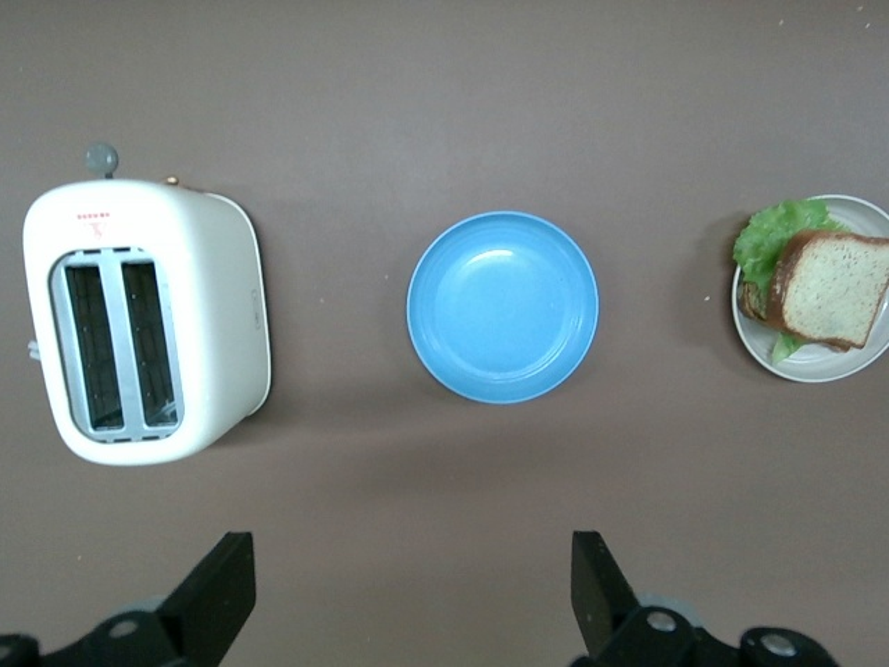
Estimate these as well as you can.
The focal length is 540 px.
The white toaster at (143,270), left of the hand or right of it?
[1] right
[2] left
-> [2]
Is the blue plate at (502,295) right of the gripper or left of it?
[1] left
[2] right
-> [2]
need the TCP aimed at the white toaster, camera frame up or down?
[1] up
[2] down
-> [1]
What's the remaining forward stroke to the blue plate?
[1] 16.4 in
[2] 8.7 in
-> [1]
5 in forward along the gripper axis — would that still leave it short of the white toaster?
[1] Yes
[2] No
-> [1]
